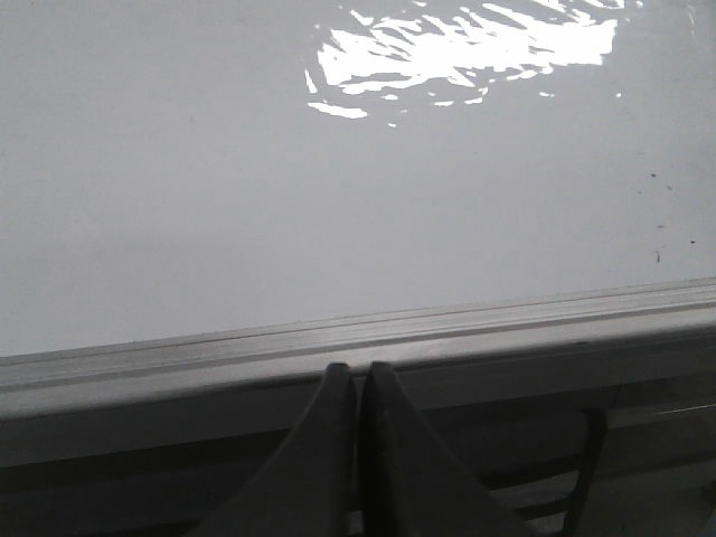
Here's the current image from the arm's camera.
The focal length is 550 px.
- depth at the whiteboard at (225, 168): 20.0cm.
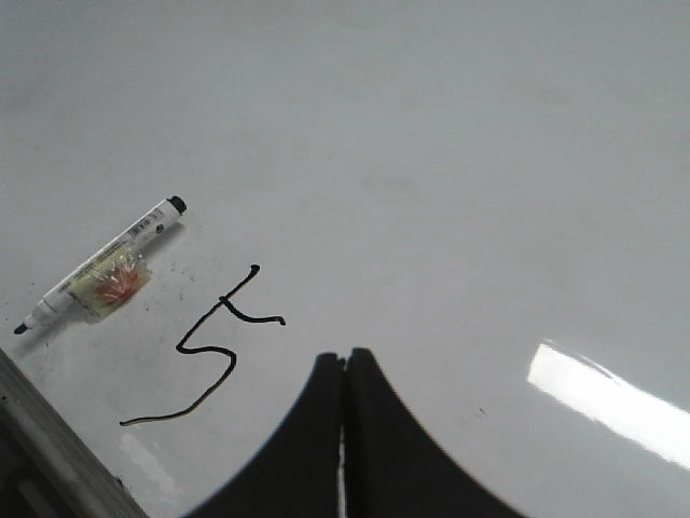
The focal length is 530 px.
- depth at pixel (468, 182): 36.1cm.
